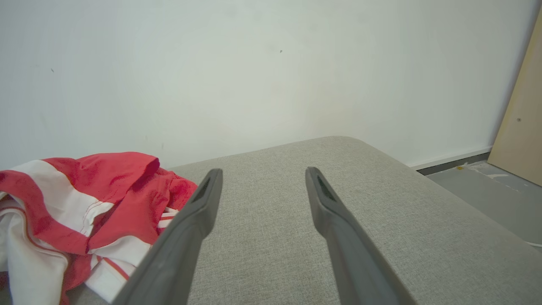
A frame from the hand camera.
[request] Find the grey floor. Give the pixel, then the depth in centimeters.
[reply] <487, 191>, 72 centimeters
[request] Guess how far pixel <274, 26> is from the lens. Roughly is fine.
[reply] 53 centimeters.
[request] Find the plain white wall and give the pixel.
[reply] <254, 63>
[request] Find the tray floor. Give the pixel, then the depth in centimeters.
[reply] No tray floor visible.
